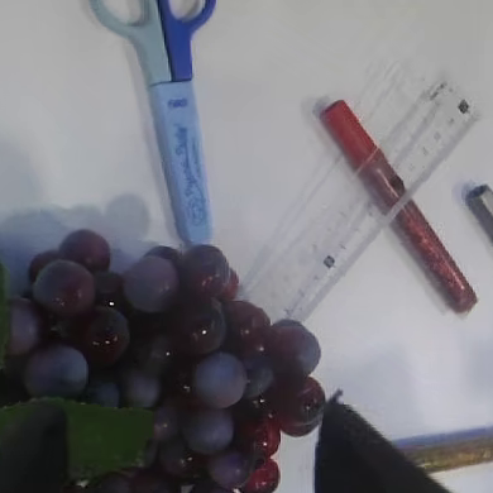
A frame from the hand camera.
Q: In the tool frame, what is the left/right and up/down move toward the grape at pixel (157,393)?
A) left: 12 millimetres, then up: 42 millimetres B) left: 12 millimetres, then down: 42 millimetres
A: B) left: 12 millimetres, then down: 42 millimetres
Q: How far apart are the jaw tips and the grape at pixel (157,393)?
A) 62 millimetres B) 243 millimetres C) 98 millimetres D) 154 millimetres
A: C) 98 millimetres
